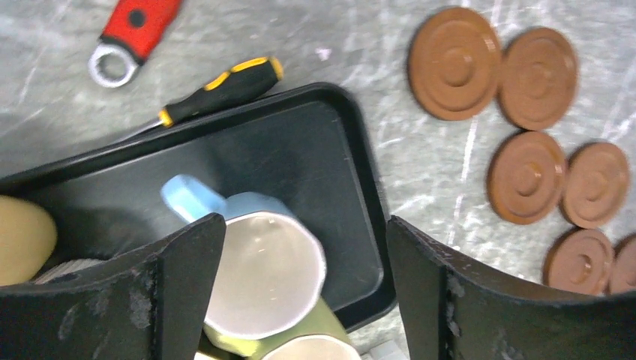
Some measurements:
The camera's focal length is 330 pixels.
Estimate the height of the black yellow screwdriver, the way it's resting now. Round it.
I'd say 0.03m.
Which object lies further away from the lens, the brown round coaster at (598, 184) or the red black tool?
That would be the brown round coaster.
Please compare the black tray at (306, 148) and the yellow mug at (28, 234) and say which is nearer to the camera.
The nearer one is the yellow mug.
